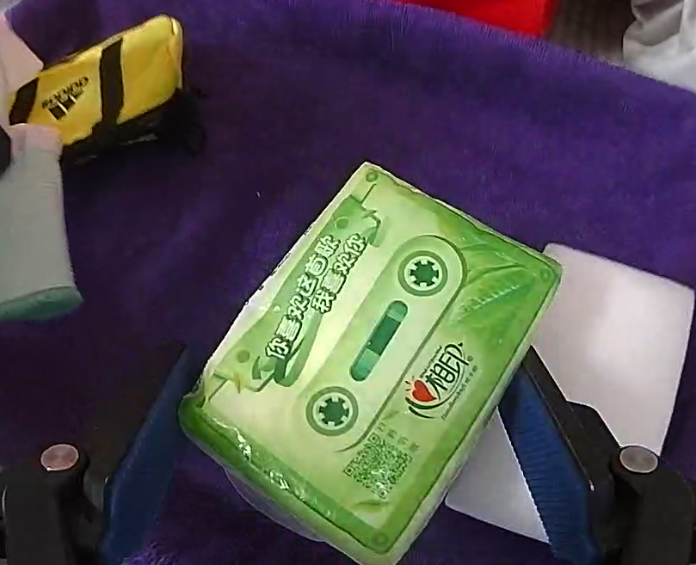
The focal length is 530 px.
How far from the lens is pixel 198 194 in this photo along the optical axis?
194 millimetres

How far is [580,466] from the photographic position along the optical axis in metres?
0.08

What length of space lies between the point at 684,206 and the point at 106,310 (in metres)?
0.21

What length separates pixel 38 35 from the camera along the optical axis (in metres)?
0.22

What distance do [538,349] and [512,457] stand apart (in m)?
0.03

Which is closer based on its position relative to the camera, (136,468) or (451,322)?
(136,468)

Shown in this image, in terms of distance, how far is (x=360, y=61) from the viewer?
0.20m

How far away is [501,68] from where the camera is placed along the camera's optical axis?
181 mm

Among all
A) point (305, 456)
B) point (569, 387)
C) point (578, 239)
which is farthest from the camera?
point (578, 239)

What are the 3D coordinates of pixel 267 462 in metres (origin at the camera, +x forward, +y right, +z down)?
(0.097, -0.015, 0.035)

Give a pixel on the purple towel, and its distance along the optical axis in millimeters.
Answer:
[425, 111], 198 millimeters

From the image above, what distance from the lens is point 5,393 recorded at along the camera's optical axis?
153 mm

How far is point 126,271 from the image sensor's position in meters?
0.18

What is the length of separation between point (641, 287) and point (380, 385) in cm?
8.7

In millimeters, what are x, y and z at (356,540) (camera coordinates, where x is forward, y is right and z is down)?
(91, 2, 48)

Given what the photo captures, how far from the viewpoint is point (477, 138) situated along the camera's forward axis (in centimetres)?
19.1

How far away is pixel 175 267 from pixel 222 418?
9.5 cm

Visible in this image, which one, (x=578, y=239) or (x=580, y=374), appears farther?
(x=578, y=239)
